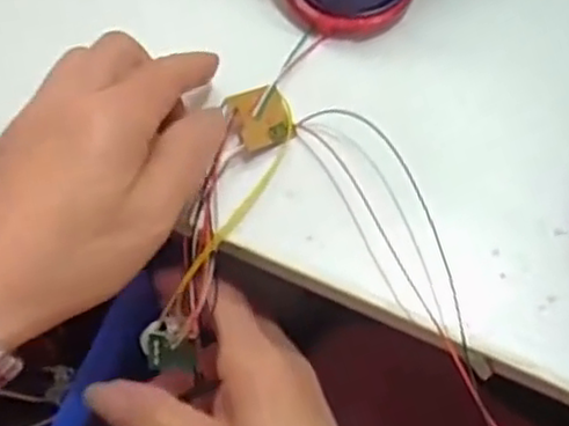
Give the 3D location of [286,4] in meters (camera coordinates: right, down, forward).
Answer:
(0.001, -0.095, 0.357)

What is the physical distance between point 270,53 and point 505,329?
0.503 feet

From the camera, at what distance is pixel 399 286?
31.9 cm

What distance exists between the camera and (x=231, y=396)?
32.8cm

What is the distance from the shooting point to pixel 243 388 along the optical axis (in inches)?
12.87

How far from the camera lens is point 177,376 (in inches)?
15.04

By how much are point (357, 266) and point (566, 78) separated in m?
0.127

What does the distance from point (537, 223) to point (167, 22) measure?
187mm

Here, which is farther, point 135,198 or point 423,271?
point 423,271

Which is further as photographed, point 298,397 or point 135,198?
point 298,397

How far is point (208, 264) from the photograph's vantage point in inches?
12.98

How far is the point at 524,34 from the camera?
0.358 m

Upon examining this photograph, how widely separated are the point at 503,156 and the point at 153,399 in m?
0.180

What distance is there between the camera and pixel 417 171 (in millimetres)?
336

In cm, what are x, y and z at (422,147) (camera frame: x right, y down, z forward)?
(5.9, -2.8, 34.3)

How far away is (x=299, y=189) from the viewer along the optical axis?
0.334m

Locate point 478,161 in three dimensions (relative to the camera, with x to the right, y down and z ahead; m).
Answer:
(0.082, -0.022, 0.340)

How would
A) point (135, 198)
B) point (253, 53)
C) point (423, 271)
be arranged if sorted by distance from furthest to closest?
point (253, 53), point (423, 271), point (135, 198)

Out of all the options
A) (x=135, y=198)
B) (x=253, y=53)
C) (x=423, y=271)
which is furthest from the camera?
(x=253, y=53)

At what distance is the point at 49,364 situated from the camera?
1.692 feet

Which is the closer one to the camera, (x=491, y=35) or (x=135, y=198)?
(x=135, y=198)

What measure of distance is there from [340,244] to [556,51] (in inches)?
5.20

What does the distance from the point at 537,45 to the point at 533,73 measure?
1.4cm
